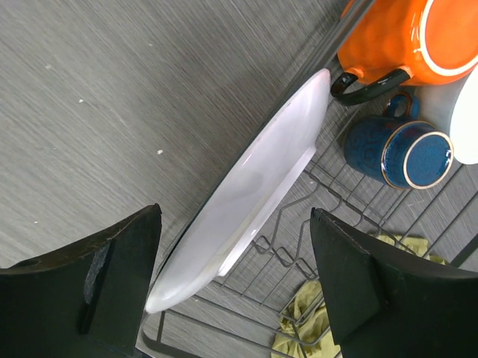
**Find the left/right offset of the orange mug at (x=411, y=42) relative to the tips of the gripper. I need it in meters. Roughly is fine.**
0.12m to the right

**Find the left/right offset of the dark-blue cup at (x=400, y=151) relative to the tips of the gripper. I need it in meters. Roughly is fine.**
0.13m to the right

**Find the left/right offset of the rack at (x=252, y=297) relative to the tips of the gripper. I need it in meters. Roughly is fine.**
0.02m to the right

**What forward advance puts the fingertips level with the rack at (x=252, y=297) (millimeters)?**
39mm

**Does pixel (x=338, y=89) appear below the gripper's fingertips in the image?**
no

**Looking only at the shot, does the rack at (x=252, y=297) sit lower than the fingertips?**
yes

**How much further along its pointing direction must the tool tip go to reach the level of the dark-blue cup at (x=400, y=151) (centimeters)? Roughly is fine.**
9cm

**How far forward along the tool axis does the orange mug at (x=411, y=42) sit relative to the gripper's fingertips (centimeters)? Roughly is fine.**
12cm

